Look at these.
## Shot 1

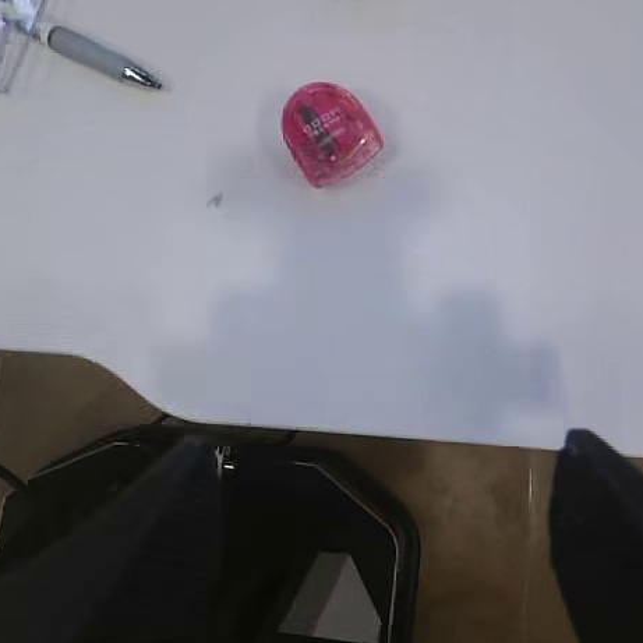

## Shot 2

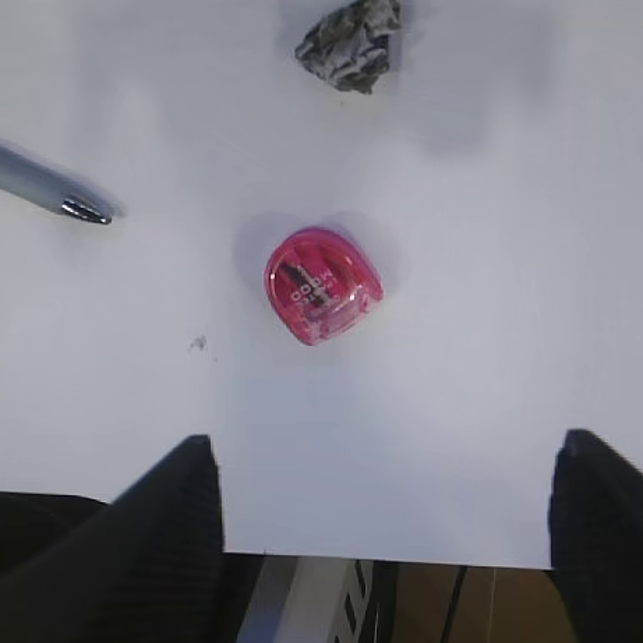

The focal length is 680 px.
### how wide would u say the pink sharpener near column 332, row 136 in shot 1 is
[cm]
about 3.7 cm

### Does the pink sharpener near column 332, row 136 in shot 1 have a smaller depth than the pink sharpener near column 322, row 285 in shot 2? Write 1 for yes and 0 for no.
0

